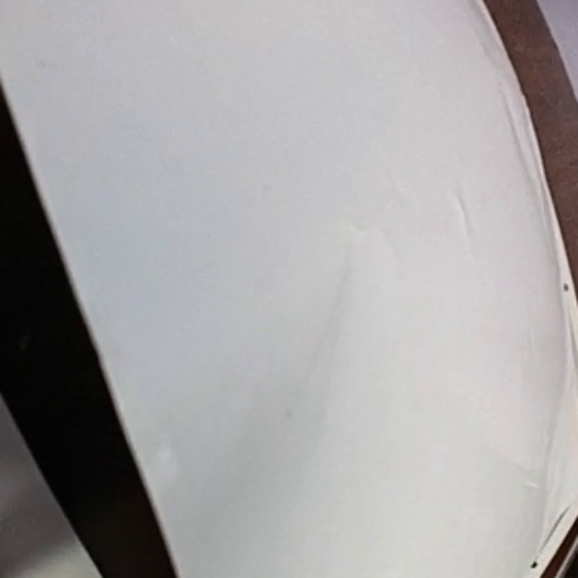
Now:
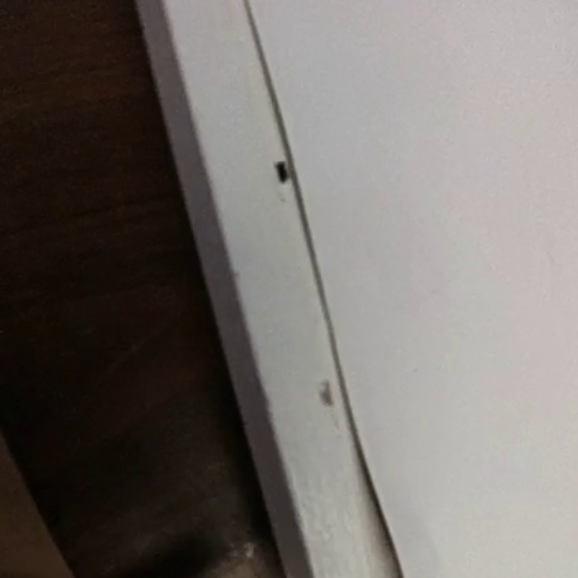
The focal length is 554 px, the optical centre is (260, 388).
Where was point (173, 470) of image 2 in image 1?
out of view
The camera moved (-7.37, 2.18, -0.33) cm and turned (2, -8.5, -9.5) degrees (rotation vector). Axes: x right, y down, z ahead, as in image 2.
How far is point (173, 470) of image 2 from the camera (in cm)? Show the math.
Same point in image 1: out of view, so can't triangulate
Estimated depth ≈ 11.3 cm
